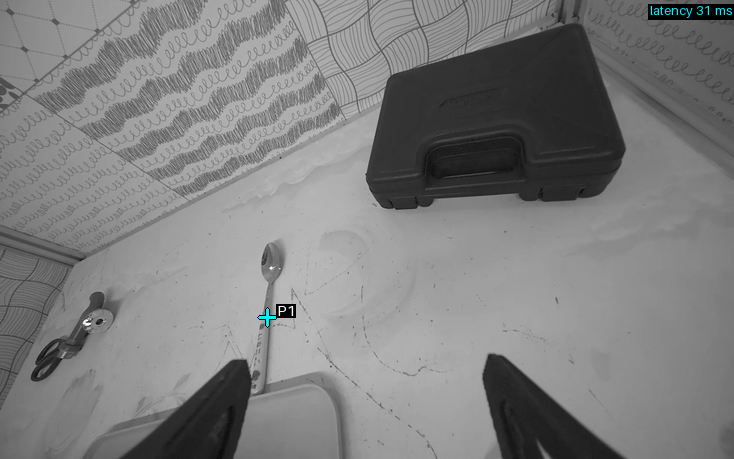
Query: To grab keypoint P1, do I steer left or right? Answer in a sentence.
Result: Relative to my fingers, keypoint P1 is on my left.
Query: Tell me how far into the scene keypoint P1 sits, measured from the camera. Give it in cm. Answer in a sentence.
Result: The camera's distance to keypoint P1 comes out to 33.0 centimeters.
